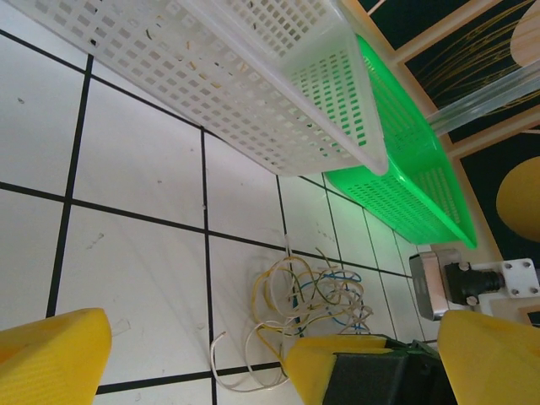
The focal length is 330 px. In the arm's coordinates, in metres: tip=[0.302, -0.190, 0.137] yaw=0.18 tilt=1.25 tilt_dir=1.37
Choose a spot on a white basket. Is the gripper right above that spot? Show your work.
White basket: at (224, 61)
Going straight down, the gripper lands at: (81, 373)
Offset right in the picture ≈ -0.002 m
Offset up in the picture ≈ 0.172 m
Picture right, in the arm's axes = (cos(yaw), sin(yaw)) = (cos(0.18), sin(0.18)) = (0.984, 0.179)
Picture up, in the arm's axes = (-sin(yaw), cos(yaw)) = (-0.179, 0.984)
Move = offset right * picture right + offset up * picture up = -0.002 * (0.984, 0.179) + 0.172 * (-0.179, 0.984) = (-0.033, 0.169) m
Goal = tip + move = (0.302, -0.190) + (-0.033, 0.169) = (0.269, -0.021) m
Distance to move = sqrt((-0.033)^2 + 0.169^2) = 0.172 m
Lined up (within 0.02 m)? 0.172 >= 0.02, so no
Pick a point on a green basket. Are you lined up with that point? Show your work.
Green basket: at (418, 200)
Going straight down, the gripper lands at: (81, 373)
Offset right in the picture ≈ 0.325 m
Offset up in the picture ≈ 0.232 m
Picture right, in the arm's axes = (cos(yaw), sin(yaw)) = (cos(0.18), sin(0.18)) = (0.984, 0.179)
Picture up, in the arm's axes = (-sin(yaw), cos(yaw)) = (-0.179, 0.984)
Move = offset right * picture right + offset up * picture up = 0.325 * (0.984, 0.179) + 0.232 * (-0.179, 0.984) = (0.278, 0.286) m
Goal = tip + move = (0.302, -0.190) + (0.278, 0.286) = (0.580, 0.096) m
Distance to move = sqrt(0.278^2 + 0.286^2) = 0.399 m
Lined up (within 0.02 m)? 0.399 >= 0.02, so no
